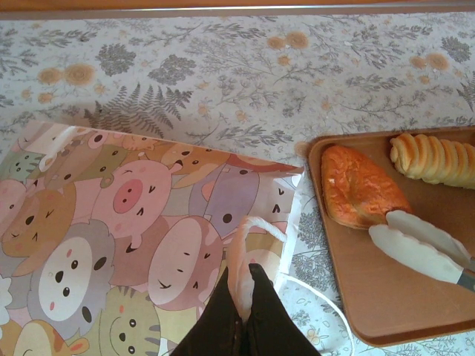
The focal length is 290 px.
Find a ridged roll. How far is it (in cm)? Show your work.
Position in the image: (434, 157)
Edges: (429, 183), (436, 137)
Size in pixels = √((436 - 429)² + (183 - 137)²) = 47 px
True size ≈ 6.5 cm
Depth = focal length · true size / size in pixels = 290 · 6.5 / 47 = 40.1 cm
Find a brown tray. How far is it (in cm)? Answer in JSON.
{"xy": [386, 304], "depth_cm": 35.3}
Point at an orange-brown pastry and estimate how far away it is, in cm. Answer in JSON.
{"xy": [360, 185], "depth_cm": 36.6}
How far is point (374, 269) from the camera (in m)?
0.366
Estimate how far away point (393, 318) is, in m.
0.348
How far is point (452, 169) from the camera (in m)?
0.388
